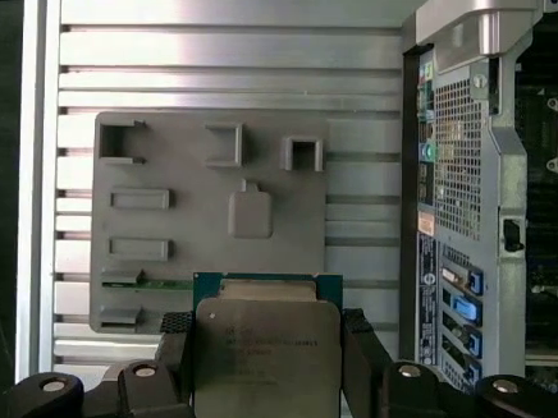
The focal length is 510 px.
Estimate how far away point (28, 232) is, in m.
0.487
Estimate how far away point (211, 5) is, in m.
0.487
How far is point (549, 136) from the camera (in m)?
0.450
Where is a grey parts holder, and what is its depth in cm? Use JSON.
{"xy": [202, 192], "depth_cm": 47.5}
